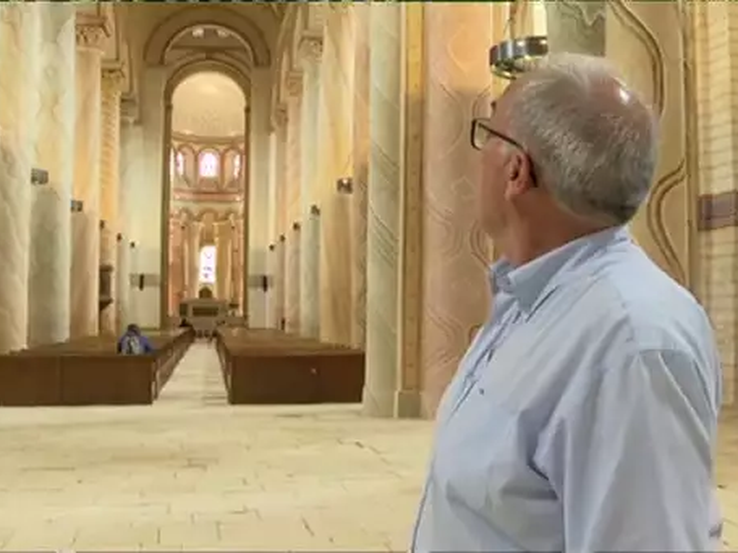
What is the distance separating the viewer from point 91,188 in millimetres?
21195

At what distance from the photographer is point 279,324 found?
1175 inches

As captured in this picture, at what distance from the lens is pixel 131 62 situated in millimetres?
31115

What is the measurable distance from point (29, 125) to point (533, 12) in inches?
280

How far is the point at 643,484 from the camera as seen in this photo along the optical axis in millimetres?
1336

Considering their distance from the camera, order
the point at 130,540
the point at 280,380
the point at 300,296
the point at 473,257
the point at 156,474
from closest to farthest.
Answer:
the point at 130,540 < the point at 156,474 < the point at 473,257 < the point at 280,380 < the point at 300,296

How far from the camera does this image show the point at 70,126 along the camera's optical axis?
16946 millimetres

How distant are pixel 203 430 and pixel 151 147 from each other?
85.6 feet

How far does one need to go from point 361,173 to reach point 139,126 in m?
21.6

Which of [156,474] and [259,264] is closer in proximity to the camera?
[156,474]

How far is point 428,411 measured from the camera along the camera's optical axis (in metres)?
10.7

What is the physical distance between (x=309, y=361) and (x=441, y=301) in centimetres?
260

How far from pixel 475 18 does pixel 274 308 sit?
2260 cm

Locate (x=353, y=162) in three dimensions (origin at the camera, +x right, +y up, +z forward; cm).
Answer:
(-21, 159, 1516)

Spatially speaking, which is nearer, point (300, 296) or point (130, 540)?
point (130, 540)

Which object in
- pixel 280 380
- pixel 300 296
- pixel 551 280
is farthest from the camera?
pixel 300 296

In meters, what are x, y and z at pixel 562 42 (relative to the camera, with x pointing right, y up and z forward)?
(0.98, 1.19, 5.51)

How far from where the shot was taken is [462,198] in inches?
416

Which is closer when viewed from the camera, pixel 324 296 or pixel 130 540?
pixel 130 540

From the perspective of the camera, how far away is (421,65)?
35.5ft

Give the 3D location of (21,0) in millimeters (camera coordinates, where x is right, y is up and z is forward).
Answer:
(-4470, 3553, 13978)

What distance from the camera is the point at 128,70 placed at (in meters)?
29.5

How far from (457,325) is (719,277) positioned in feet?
12.9
